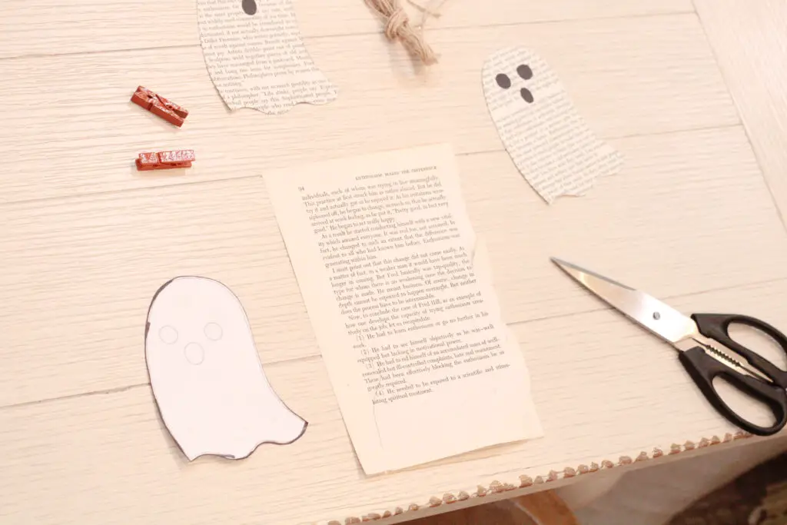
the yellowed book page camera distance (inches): 25.6
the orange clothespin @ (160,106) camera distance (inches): 25.8
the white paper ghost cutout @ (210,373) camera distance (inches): 24.1
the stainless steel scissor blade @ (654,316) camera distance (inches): 26.6
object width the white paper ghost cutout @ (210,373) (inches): 2.3
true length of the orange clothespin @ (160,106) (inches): 1.3
